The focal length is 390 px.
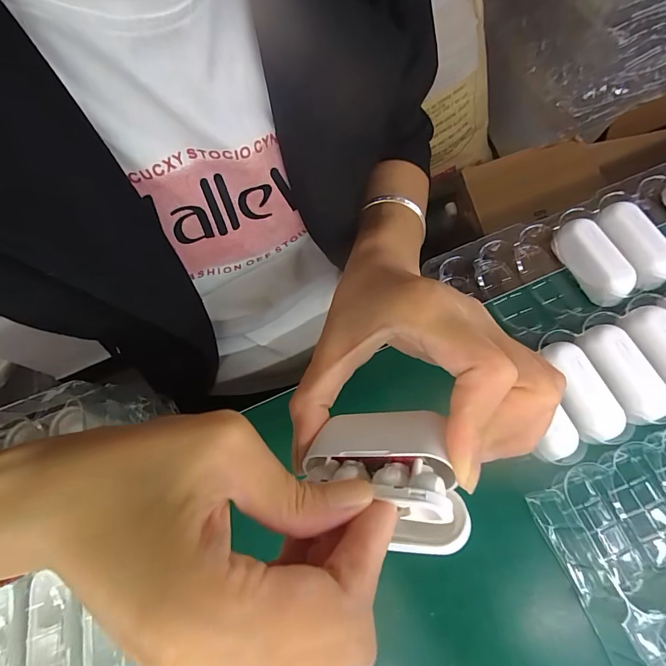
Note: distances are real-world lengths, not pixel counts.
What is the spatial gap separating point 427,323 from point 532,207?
0.648m

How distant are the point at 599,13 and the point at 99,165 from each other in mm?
741

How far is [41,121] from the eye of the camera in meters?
0.157

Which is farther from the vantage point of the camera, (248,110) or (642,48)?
(642,48)

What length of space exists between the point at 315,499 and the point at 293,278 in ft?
0.765

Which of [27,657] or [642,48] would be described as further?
[642,48]

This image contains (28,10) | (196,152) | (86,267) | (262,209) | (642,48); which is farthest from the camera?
(642,48)

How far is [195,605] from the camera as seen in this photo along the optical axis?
90 millimetres

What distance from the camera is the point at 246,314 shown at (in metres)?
0.329

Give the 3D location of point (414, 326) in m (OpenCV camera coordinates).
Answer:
(0.033, -0.002, 0.156)

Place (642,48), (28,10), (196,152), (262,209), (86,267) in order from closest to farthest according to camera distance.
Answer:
(28,10)
(86,267)
(196,152)
(262,209)
(642,48)

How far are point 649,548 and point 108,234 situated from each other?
1.107 feet

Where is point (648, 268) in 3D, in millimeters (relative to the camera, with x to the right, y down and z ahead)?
(207, -42, 255)

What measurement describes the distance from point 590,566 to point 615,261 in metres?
0.189

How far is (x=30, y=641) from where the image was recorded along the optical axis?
0.201m

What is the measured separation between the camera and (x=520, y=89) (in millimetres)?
790

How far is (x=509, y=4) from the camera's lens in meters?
0.764

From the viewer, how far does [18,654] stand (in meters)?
0.197

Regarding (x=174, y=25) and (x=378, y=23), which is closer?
(x=174, y=25)

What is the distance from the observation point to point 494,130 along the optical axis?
871 millimetres

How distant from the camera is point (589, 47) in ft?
2.215

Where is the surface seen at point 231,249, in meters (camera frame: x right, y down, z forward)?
(-0.070, -0.057, 0.267)

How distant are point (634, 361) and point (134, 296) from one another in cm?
29.1
